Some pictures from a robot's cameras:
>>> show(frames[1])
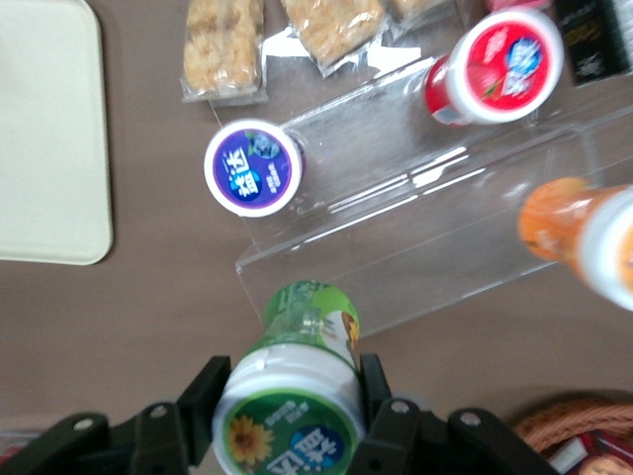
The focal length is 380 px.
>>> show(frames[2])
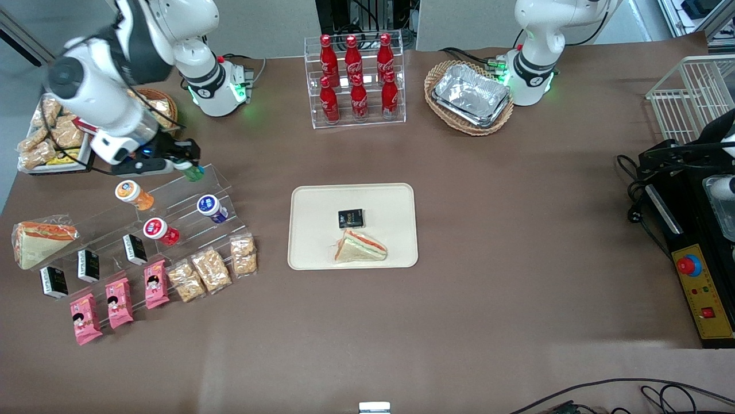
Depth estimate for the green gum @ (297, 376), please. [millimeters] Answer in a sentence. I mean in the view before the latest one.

The z-distance from the camera to the green gum @ (297, 376) is 120mm.

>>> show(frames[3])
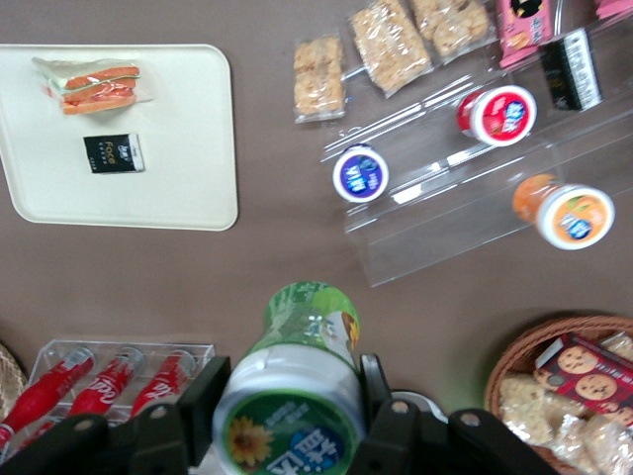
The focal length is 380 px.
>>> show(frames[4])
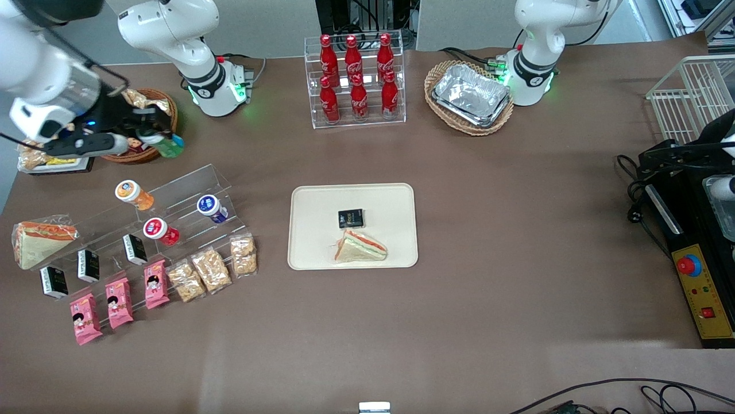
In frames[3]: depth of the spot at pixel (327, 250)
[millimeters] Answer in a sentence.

The spot at pixel (327, 250) is at a depth of 601mm.

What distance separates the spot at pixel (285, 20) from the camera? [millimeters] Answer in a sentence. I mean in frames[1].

The spot at pixel (285, 20) appears at a camera distance of 350mm.

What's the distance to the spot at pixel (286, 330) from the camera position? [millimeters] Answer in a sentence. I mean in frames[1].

The camera is separated from the spot at pixel (286, 330) by 149mm.

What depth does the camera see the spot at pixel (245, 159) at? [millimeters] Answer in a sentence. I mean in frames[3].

The spot at pixel (245, 159) appears at a camera distance of 569mm.

